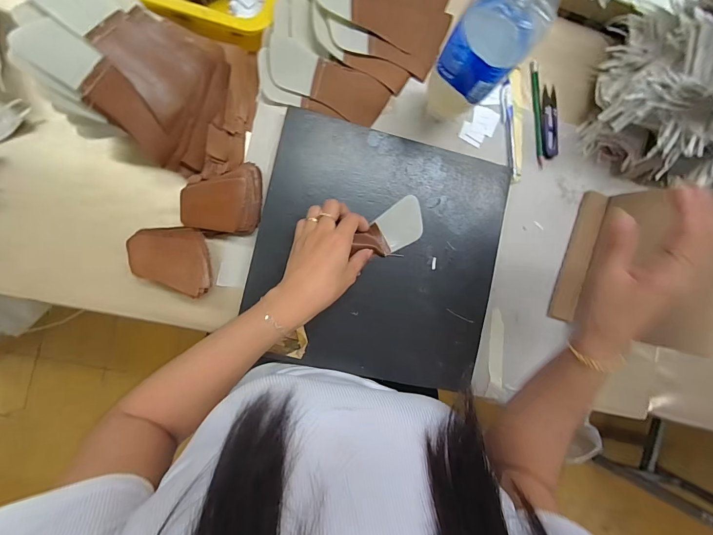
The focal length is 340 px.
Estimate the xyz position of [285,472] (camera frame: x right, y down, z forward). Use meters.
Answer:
(-0.045, 0.129, 0.217)

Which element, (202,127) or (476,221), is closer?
(202,127)

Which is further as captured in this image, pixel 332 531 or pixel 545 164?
pixel 545 164

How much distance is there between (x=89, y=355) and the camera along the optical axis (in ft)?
3.62

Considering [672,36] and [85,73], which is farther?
[672,36]

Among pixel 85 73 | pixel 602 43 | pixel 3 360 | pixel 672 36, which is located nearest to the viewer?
pixel 85 73

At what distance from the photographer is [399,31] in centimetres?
44.7

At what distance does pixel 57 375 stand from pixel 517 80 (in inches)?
57.36

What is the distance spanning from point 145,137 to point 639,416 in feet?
2.43

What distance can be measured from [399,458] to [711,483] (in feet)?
5.03

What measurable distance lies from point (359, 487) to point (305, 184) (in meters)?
0.32

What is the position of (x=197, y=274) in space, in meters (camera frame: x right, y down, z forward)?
(-0.188, 0.008, 0.406)

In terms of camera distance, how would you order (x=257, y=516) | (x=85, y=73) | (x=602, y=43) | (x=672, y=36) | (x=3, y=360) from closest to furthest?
1. (x=257, y=516)
2. (x=85, y=73)
3. (x=672, y=36)
4. (x=602, y=43)
5. (x=3, y=360)

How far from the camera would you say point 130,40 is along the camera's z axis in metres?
0.33

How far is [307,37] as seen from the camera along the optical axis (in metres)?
0.41

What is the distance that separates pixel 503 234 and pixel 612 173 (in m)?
0.20

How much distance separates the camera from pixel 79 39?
0.32m

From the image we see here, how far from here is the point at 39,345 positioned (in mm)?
1058

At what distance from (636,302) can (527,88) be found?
33.3cm

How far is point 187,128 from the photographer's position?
0.38 m

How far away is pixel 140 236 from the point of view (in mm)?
396

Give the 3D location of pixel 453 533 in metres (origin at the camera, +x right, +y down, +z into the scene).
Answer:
(0.058, 0.160, 0.207)

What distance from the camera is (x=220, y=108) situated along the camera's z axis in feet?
1.33
